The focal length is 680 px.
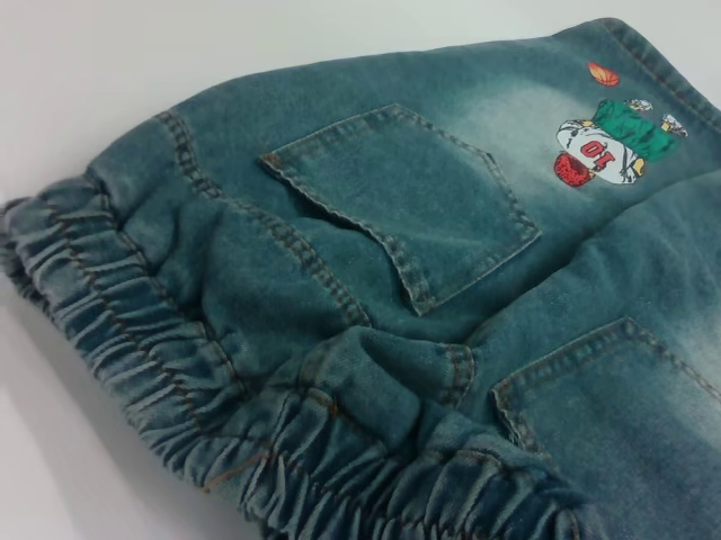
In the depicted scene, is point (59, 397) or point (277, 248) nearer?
point (59, 397)

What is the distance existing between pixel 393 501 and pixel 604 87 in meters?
0.394

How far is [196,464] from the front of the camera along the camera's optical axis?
0.221 metres

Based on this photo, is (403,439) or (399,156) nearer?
(403,439)

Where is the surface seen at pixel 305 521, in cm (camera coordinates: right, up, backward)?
(-1.5, -7.9, -21.9)

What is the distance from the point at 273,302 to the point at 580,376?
14.9 cm

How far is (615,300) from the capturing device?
33.8cm

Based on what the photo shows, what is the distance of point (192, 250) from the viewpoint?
0.263 m

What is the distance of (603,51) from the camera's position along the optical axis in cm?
53.8

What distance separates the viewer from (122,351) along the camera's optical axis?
23.6cm

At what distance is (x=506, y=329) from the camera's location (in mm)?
288

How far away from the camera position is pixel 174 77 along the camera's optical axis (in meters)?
0.353

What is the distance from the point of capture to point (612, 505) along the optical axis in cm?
27.7

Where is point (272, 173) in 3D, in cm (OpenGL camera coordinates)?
(-3.8, 4.6, -32.0)

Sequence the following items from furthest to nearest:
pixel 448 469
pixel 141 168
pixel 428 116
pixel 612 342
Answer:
pixel 428 116, pixel 612 342, pixel 141 168, pixel 448 469

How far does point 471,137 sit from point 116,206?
225 millimetres

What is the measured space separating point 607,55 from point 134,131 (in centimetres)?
39.9

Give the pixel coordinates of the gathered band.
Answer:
(170, 372)
